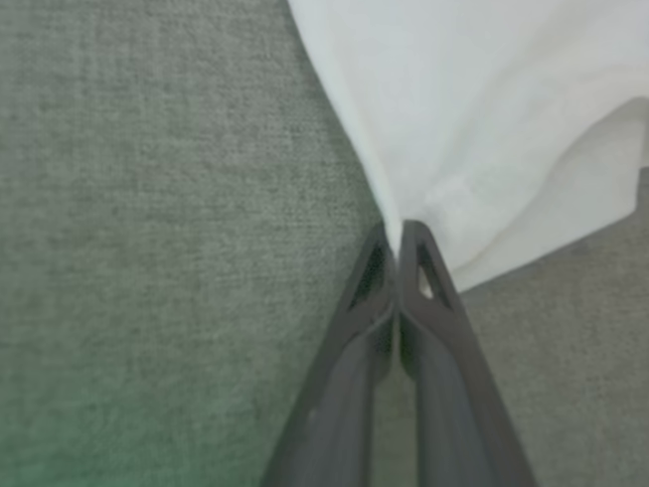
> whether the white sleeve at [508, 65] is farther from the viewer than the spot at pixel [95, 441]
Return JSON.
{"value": true}
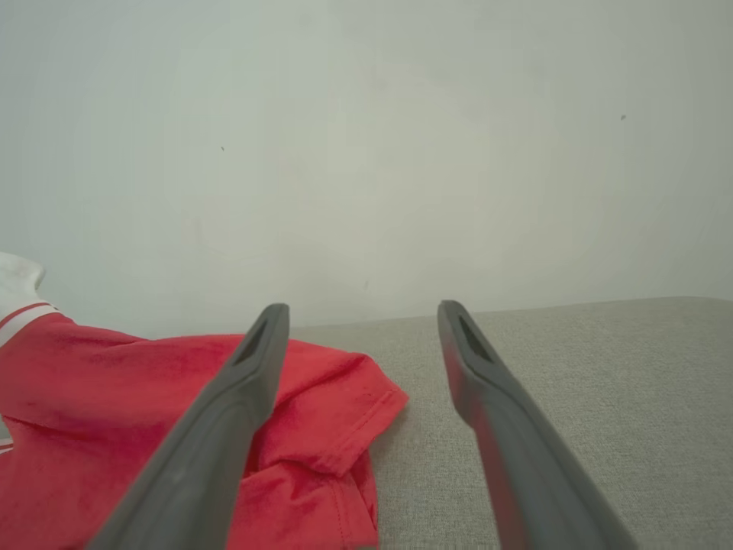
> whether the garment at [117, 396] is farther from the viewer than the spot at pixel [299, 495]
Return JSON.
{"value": true}
